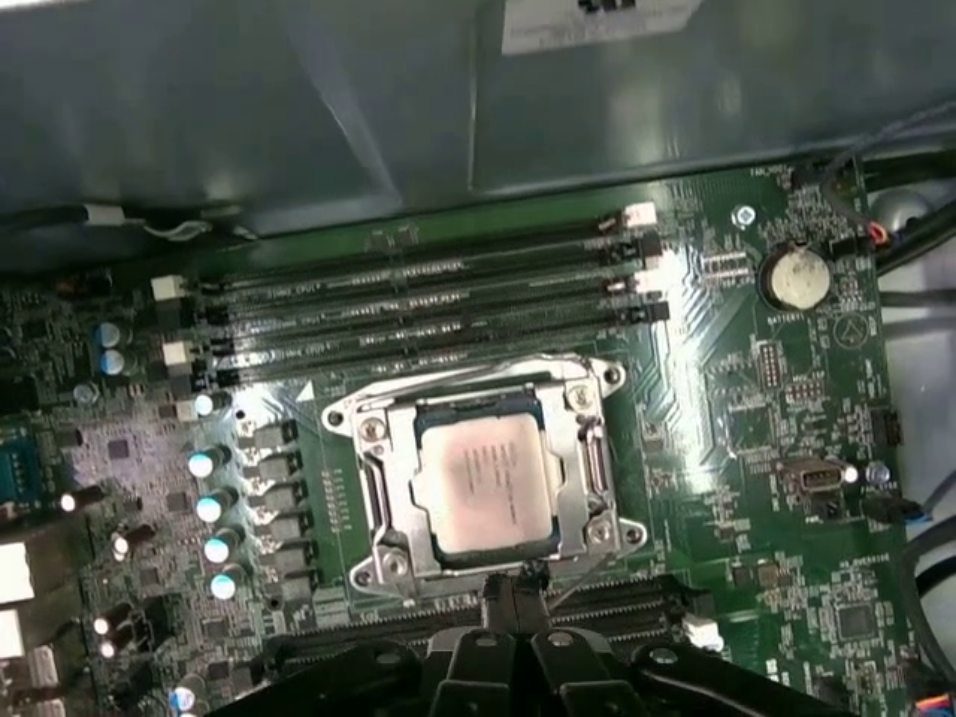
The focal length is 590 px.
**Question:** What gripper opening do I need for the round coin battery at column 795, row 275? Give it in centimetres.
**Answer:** 2.3 centimetres

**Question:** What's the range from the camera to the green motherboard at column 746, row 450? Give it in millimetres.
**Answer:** 206 millimetres

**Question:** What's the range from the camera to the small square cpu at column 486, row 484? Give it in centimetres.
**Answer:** 19.6 centimetres

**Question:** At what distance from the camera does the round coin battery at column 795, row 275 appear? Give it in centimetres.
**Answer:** 19.7 centimetres

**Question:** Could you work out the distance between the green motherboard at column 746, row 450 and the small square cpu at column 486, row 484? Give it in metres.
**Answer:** 0.092 metres

